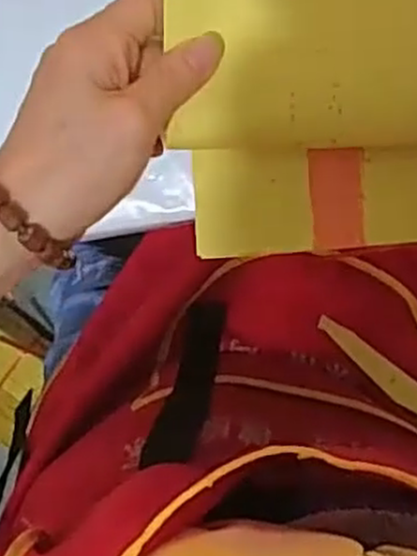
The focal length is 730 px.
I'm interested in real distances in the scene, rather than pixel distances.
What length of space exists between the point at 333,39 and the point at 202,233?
0.339ft

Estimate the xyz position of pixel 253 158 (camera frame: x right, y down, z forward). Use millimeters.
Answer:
(20, -53, 323)

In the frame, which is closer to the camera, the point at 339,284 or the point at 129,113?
the point at 129,113

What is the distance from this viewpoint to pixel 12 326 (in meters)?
1.233

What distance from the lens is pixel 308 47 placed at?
29.2 cm

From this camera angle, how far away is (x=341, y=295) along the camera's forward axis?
0.506 metres

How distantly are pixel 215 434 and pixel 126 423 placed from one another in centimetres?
7.9

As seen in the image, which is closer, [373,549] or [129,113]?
[373,549]

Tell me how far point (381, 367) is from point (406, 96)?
0.239 metres

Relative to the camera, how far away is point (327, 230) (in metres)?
0.326

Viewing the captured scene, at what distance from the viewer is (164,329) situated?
0.546m

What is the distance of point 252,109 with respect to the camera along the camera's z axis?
0.299 metres

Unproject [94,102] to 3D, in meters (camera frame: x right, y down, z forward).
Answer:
(-0.040, -0.063, 0.259)

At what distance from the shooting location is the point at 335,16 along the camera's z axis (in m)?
0.288

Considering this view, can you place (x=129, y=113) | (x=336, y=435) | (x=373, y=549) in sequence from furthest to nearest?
1. (x=336, y=435)
2. (x=129, y=113)
3. (x=373, y=549)

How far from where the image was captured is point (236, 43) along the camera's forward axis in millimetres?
295

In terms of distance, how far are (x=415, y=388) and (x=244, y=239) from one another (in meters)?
0.213

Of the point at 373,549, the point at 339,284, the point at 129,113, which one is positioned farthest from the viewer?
the point at 339,284

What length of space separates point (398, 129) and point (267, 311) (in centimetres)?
24.7

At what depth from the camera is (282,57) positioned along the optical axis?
11.56 inches

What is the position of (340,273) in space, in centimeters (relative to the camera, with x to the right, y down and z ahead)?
(9.2, -0.4, 50.8)

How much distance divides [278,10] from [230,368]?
276mm
